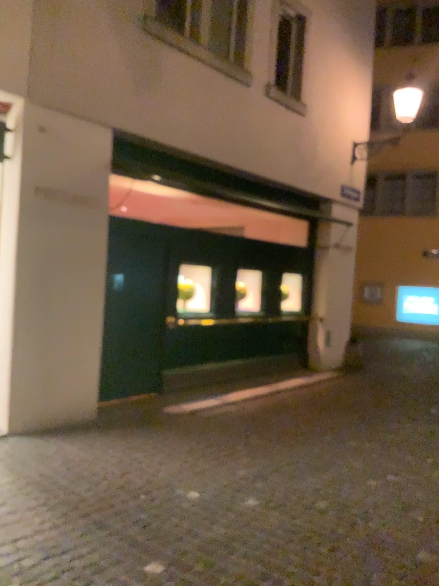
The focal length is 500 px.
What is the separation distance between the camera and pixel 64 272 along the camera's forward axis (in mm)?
4883

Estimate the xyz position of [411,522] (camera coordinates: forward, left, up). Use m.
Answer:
(3.31, -1.29, -1.57)

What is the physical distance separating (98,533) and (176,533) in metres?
0.47

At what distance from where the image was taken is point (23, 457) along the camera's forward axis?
4.09 m

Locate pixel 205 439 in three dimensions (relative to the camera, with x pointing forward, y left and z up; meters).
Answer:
(4.82, 0.12, -1.49)

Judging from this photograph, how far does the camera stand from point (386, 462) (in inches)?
171

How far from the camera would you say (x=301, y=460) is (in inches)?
171

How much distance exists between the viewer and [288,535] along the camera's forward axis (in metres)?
3.02

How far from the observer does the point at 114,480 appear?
12.4ft

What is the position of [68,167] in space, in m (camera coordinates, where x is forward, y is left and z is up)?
(4.91, 1.49, 1.18)

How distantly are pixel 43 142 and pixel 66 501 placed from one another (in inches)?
129

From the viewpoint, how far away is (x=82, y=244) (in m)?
5.00

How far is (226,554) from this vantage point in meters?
2.80

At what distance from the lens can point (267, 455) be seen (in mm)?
4453
